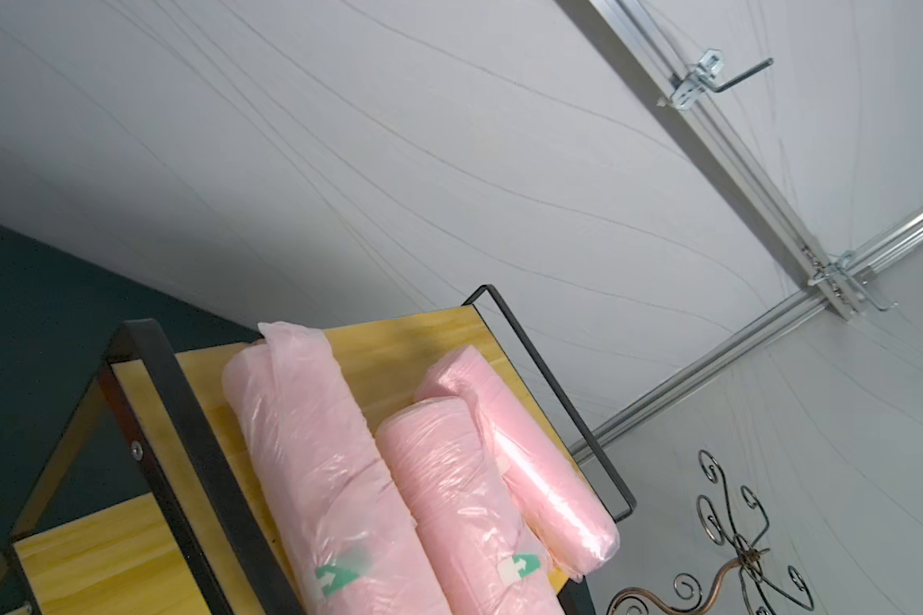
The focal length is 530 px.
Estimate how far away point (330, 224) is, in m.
0.657
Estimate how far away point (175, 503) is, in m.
0.202
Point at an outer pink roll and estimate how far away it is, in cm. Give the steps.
Position in the image: (371, 592)
Edges: (279, 531), (394, 484)
Apparent span = sqrt((394 - 279)**2 + (531 - 484)**2) = 124 px
Physical span ~ 4.6 cm
Distance = focal length * physical span / apparent span = 530 * 4.6 / 124 = 19.7 cm
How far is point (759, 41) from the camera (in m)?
0.554
